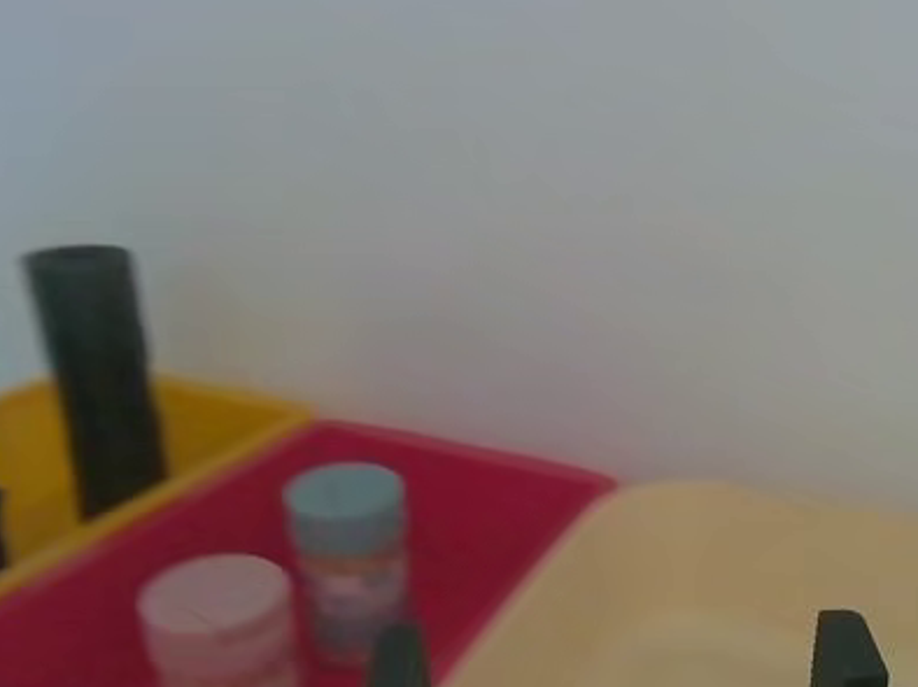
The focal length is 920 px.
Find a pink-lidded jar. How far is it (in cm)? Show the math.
Pixel: (215, 613)
Edges: (158, 673), (297, 661)
Size in the image = √((297 − 158)² + (673 − 661)²) = 140 px
True size ≈ 4.5 cm
Depth = focal length × true size / size in the image = 920 × 4.5 / 140 = 29.6 cm
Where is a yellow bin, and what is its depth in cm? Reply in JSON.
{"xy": [215, 427], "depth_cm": 51.6}
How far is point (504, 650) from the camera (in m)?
0.32
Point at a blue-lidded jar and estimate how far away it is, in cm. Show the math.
Pixel: (350, 520)
Edges: (345, 464), (345, 664)
Size in the image = 664 − 464 = 200 px
True size ≈ 8.8 cm
Depth = focal length × true size / size in the image = 920 × 8.8 / 200 = 40.5 cm
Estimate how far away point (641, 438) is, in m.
0.46
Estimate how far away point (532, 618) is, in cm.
34.0
